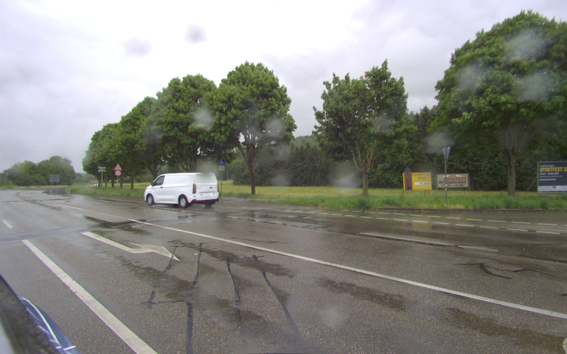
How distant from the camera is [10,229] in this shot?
9.14 meters

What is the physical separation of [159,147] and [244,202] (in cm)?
2042

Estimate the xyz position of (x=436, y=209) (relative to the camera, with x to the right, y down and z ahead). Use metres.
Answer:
(7.60, 1.60, 14.25)

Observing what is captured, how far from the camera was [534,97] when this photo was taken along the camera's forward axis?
51.9 ft

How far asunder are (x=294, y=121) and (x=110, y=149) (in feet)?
103

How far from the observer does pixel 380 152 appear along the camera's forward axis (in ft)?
69.0

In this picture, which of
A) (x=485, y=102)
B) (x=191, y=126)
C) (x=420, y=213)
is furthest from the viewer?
(x=191, y=126)

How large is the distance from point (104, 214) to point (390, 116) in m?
18.6

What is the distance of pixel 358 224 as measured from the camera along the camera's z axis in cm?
1541

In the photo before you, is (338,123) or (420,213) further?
(338,123)

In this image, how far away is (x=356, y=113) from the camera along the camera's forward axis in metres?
19.5

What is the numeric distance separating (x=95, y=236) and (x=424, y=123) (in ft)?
152

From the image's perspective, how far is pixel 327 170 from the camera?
185 feet

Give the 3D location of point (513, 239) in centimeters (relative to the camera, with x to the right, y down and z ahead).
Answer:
(1568, 411, 1967)

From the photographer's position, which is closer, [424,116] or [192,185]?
[192,185]

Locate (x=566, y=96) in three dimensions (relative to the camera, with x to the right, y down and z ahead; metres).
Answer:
(15.23, -4.12, 15.62)

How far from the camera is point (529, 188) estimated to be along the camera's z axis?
33785 mm

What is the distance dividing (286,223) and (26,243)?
7.00 metres

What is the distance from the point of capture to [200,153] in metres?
33.2

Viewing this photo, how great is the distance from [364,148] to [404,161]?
24.4m

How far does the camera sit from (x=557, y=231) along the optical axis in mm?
8292

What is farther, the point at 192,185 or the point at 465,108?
the point at 465,108

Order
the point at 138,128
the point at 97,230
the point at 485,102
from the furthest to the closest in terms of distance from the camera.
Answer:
the point at 138,128, the point at 485,102, the point at 97,230
